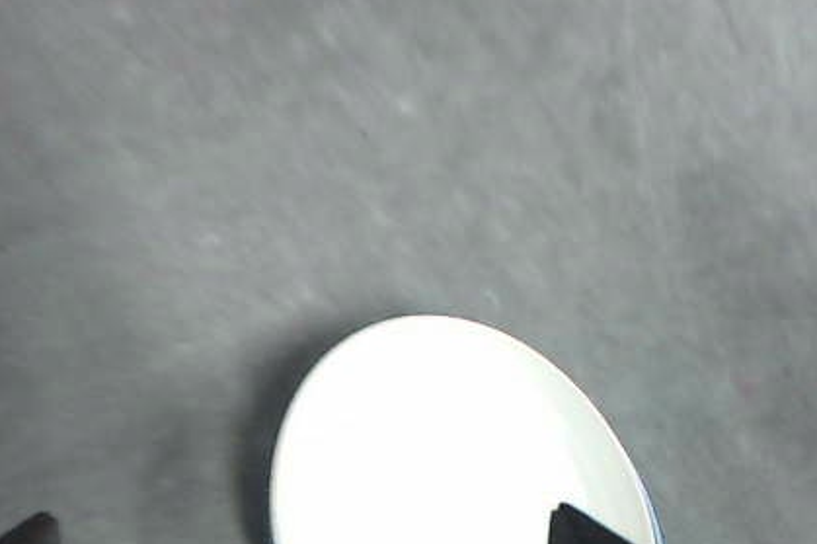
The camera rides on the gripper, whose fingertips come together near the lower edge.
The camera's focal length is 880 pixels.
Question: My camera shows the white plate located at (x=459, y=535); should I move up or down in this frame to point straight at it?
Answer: down

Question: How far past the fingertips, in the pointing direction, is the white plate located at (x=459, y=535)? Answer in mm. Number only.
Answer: 267

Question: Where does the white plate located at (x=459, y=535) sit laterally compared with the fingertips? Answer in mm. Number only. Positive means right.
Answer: 74

